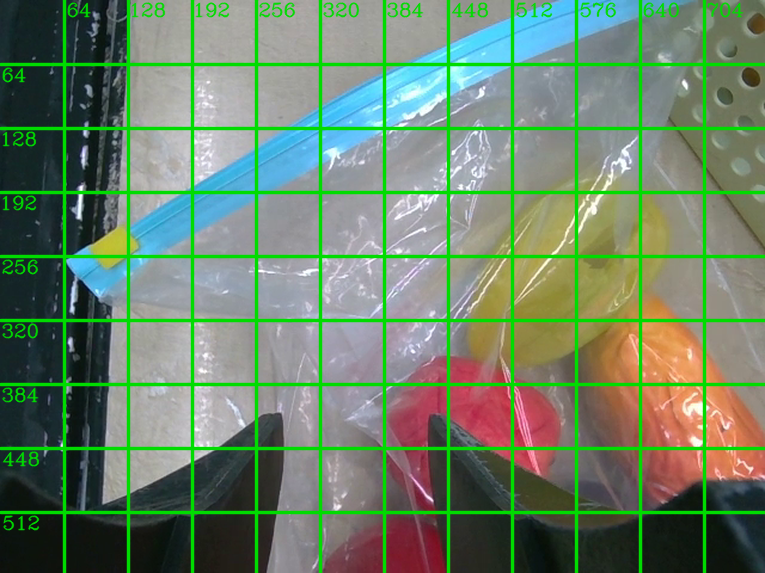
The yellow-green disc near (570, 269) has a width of 0.075m.
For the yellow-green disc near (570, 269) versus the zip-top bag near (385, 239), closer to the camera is the yellow-green disc.
